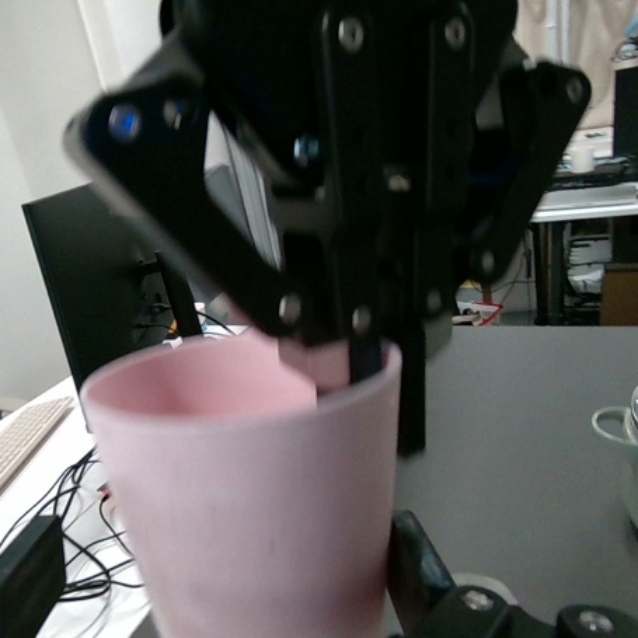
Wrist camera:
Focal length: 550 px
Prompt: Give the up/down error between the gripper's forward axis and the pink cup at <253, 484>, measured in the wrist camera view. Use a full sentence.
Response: For the arm to point straight at the pink cup at <253, 484>, its up/down shift in the gripper's own frame is 3.9cm up.

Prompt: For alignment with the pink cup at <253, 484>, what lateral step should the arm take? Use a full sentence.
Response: The side-to-side move that centers the gripper on the pink cup at <253, 484> is 0.9cm right.

